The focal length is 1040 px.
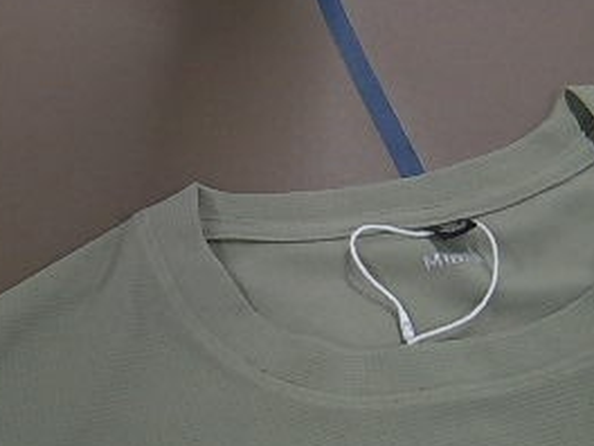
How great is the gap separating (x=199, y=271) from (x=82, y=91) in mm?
106

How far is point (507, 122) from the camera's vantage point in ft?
1.463

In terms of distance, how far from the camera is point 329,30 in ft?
1.535

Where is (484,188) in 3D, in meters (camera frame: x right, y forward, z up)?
(0.072, 0.422, 0.013)

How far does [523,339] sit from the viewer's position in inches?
15.02

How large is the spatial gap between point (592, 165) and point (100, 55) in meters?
0.208

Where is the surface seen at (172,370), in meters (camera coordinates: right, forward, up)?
(-0.043, 0.358, -0.051)

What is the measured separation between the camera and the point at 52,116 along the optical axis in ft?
1.395

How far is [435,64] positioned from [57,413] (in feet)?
0.738

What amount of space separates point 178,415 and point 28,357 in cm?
5.7

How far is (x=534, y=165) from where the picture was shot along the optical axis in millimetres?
431

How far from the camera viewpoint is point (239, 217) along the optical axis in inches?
15.79

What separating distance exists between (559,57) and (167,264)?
0.201 metres

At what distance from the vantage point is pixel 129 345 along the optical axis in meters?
0.362

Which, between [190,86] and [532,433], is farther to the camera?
[190,86]

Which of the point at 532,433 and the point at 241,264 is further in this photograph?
the point at 241,264

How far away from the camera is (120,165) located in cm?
41.3

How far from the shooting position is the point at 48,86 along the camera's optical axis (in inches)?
17.13

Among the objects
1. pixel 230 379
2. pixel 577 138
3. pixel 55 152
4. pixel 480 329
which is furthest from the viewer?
pixel 577 138

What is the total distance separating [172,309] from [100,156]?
80 millimetres

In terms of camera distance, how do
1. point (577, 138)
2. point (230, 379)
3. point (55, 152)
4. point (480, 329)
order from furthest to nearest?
1. point (577, 138)
2. point (55, 152)
3. point (480, 329)
4. point (230, 379)

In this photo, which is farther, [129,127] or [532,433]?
[129,127]

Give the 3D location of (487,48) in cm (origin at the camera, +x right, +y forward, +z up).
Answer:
(8.1, 47.0, 7.5)
